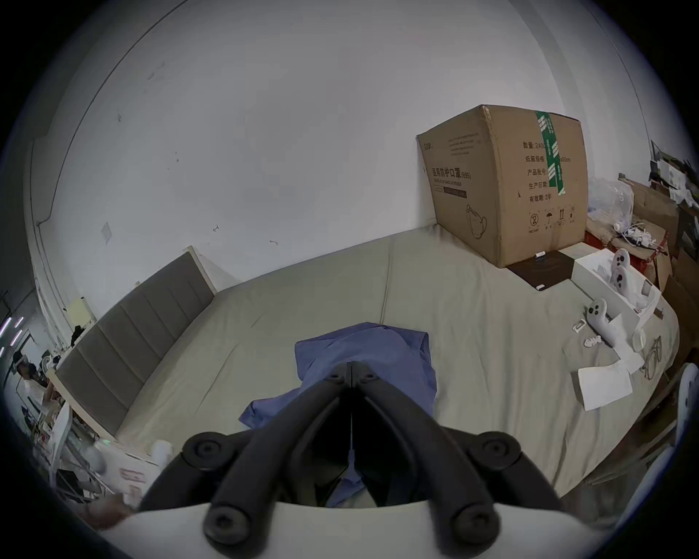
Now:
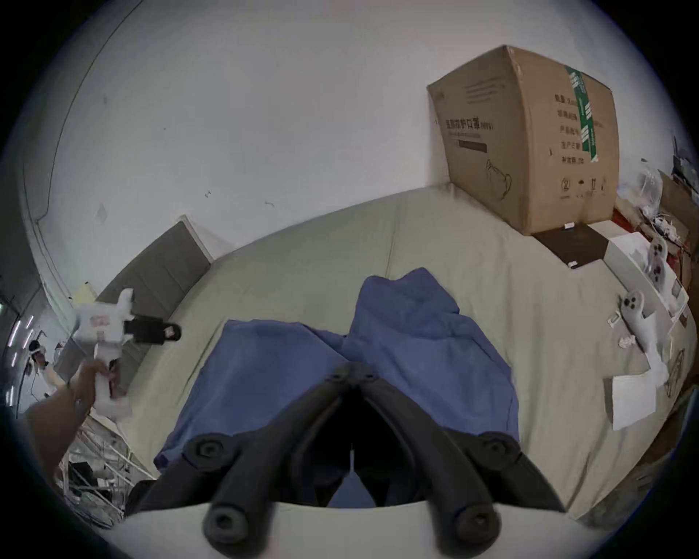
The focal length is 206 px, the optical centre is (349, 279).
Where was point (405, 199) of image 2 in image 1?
[396, 241]
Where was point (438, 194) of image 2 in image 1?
[426, 235]
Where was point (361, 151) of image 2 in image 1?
[358, 197]
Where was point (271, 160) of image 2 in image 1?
[277, 202]
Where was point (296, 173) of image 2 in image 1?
[300, 215]
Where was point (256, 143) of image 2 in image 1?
[263, 185]
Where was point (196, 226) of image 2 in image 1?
[202, 258]
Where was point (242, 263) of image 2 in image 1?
[248, 296]
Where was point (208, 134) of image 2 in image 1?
[219, 172]
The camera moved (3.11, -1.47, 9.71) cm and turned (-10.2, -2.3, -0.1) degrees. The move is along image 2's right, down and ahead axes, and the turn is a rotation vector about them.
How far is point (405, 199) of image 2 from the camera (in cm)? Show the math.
In image 1: (396, 241)
Lens distortion: small
Without the rotation = (396, 241) rotated by (10.2, 2.3, 0.1) degrees = (408, 201)
Parallax in x = 408 - 405 = 3 px, too small to triangulate
Depth ≈ 83.0 cm
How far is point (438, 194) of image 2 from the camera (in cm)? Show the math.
In image 1: (426, 235)
Lens distortion: too large to triangulate
Depth ≈ 77.6 cm
